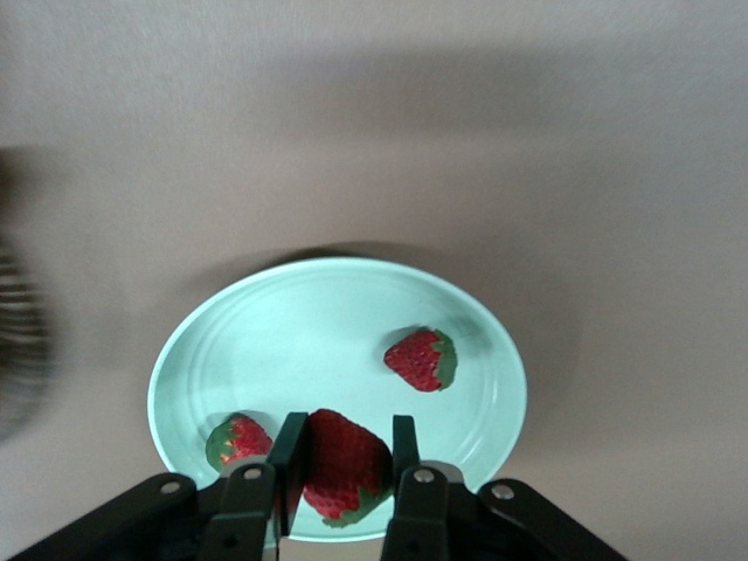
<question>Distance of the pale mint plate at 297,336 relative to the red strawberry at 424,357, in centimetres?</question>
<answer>6.8 cm</answer>
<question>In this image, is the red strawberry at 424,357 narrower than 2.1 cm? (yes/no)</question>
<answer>No</answer>
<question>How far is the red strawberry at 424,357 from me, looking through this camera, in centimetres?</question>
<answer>23.0 cm</answer>
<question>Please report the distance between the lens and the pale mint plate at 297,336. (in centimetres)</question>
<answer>24.1 cm</answer>
